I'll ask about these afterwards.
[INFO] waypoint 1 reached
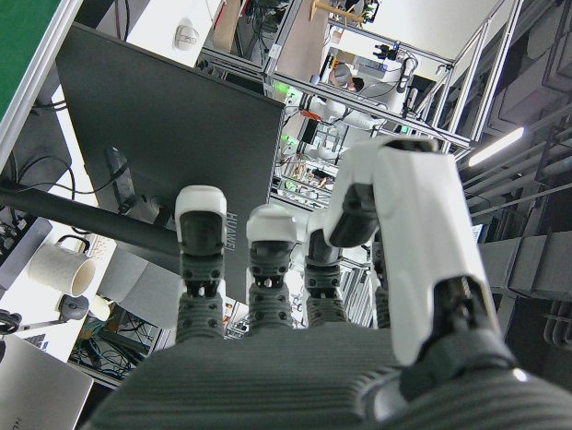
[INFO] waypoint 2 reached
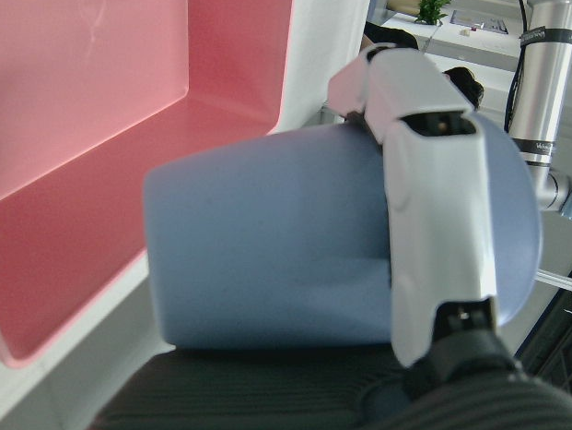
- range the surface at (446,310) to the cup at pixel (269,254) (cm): 5
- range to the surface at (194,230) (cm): 12
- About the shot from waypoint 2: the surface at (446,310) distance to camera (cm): 8
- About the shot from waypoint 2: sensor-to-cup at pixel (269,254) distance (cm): 11
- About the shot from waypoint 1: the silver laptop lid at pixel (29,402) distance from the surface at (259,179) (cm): 60
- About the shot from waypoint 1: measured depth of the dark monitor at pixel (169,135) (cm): 58
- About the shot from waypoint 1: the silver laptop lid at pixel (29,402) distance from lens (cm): 76
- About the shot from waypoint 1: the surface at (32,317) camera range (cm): 90
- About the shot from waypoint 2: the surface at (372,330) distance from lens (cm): 12
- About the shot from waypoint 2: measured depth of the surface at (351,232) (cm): 11
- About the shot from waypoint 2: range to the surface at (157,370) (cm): 12
